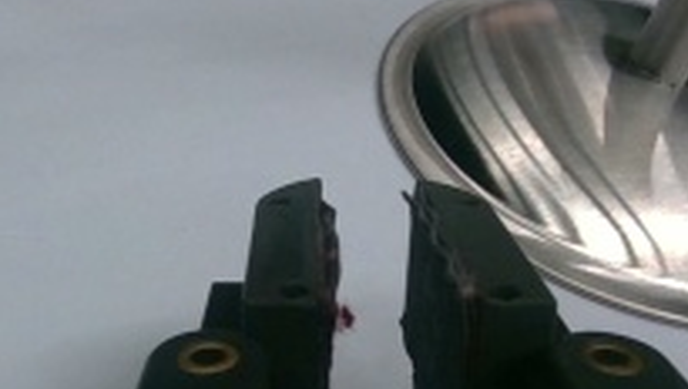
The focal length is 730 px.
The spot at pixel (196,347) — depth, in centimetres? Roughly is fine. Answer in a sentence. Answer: Along the camera's viewing axis, the spot at pixel (196,347) is 7 cm out.
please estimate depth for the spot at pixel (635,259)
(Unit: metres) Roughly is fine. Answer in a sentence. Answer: The spot at pixel (635,259) appears at a camera distance of 0.17 m.
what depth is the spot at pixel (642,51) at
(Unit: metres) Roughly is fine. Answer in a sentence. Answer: Measured from the camera, the spot at pixel (642,51) is 0.19 m away.
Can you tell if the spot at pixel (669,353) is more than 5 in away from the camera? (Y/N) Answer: Y
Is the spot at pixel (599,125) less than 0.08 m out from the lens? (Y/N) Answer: N
